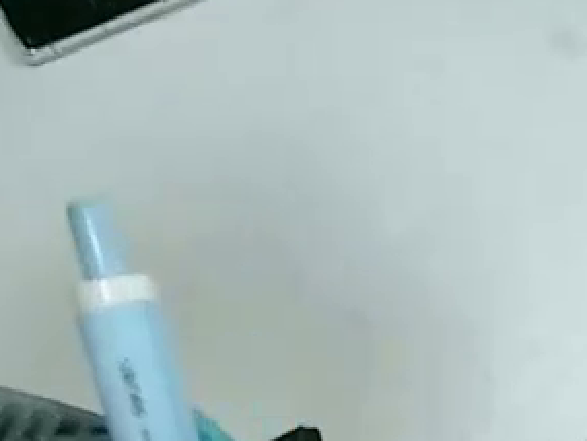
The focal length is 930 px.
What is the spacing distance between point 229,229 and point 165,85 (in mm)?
107

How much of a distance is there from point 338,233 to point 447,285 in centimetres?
6.0

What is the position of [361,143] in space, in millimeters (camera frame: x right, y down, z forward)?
(34, -39, 472)

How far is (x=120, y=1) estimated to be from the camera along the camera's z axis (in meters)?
0.541

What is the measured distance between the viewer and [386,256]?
426mm

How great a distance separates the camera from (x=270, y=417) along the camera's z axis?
0.380 meters

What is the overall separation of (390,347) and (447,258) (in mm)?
53

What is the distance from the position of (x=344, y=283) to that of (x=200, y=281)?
0.067 m

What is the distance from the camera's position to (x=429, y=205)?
44.0 cm

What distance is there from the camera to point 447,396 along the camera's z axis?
37.6 cm

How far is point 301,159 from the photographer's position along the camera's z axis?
471mm

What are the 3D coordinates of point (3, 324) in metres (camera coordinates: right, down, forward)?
(-0.132, 0.048, 0.430)

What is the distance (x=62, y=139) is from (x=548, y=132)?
248 mm

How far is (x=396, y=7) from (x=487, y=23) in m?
0.053

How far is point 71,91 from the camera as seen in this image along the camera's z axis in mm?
518

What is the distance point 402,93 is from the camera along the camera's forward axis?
1.603ft

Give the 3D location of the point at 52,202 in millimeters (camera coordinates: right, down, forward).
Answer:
(-119, -8, 472)

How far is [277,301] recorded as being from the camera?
419mm
